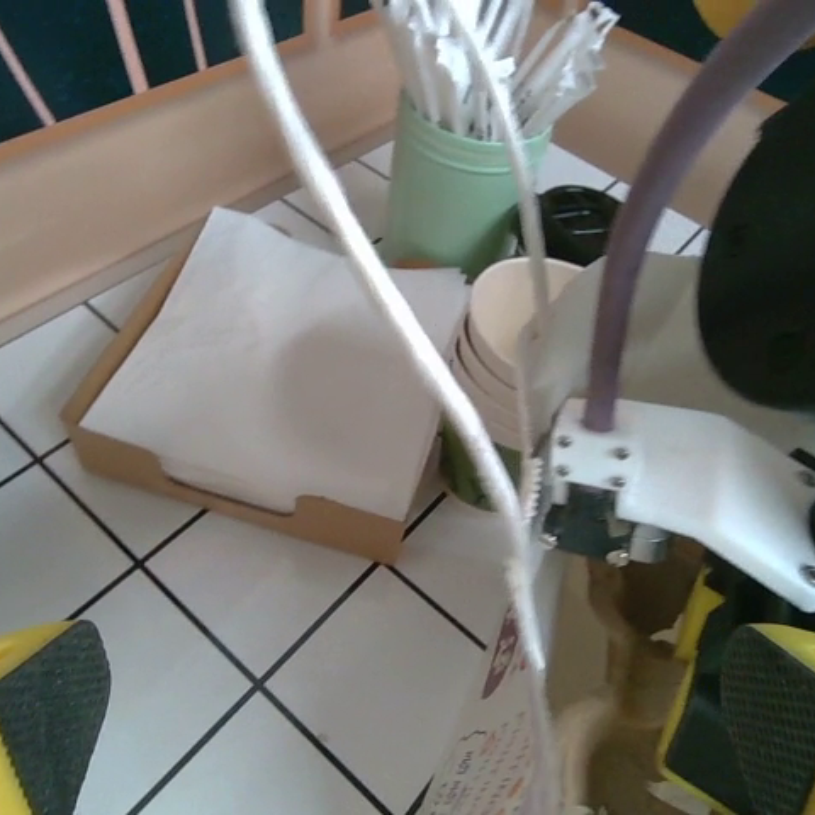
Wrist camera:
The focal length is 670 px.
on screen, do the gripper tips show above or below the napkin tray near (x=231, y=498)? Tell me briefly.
The gripper tips appear below the napkin tray near (x=231, y=498) in the photo.
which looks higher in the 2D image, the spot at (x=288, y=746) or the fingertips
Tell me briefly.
The fingertips are higher in the 2D image.
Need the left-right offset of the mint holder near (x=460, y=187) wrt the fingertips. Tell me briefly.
33 mm to the right, approximately.
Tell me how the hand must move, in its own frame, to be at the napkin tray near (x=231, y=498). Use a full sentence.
It's 105 mm to the left, 149 mm down and 262 mm forward in the gripper's frame.
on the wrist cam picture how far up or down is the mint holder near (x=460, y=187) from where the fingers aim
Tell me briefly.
Moving 7 mm up aligns it.
